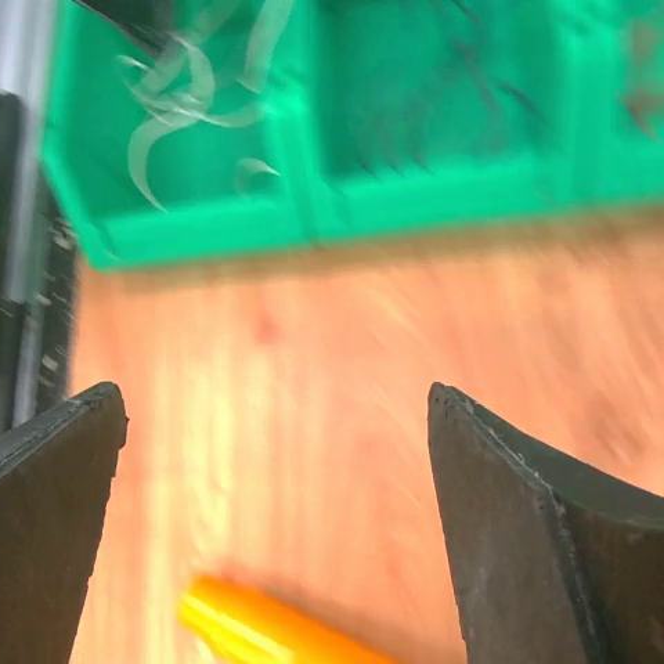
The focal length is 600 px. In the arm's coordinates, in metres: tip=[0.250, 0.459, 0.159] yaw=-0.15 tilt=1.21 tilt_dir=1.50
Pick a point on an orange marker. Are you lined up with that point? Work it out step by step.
Orange marker: pixel (252, 628)
Where the gripper would land if lowered vertically: (347, 459)
Error right in the image ≈ -0.039 m
Error up in the image ≈ -0.071 m
Image right, in the arm's axes = (cos(yaw), sin(yaw)) = (cos(-0.15), sin(-0.15)) = (0.989, -0.149)
Image up, in the arm's axes = (-sin(yaw), cos(yaw)) = (0.149, 0.989)
Move = error right * image right + error up * image up = -0.039 * (0.989, -0.149) + (-0.071) * (0.149, 0.989) = (-0.049, -0.064) m
Goal = tip + move = (0.250, 0.459) + (-0.049, -0.064) = (0.201, 0.395) m
Distance to move = sqrt((-0.049)^2 + (-0.064)^2) = 0.081 m
Lined up (within 0.02 m)? 0.081 >= 0.02, so no
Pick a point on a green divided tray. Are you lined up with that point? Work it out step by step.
Green divided tray: pixel (386, 148)
Where the gripper would land if lowered vertically: (347, 459)
Error right in the image ≈ 0.028 m
Error up in the image ≈ 0.161 m
Image right, in the arm's axes = (cos(yaw), sin(yaw)) = (cos(-0.15), sin(-0.15)) = (0.989, -0.149)
Image up, in the arm's axes = (-sin(yaw), cos(yaw)) = (0.149, 0.989)
Move = error right * image right + error up * image up = 0.028 * (0.989, -0.149) + 0.161 * (0.149, 0.989) = (0.052, 0.155) m
Goal = tip + move = (0.250, 0.459) + (0.052, 0.155) = (0.302, 0.614) m
Distance to move = sqrt(0.052^2 + 0.155^2) = 0.163 m
Lined up (within 0.02 m)? 0.163 >= 0.02, so no
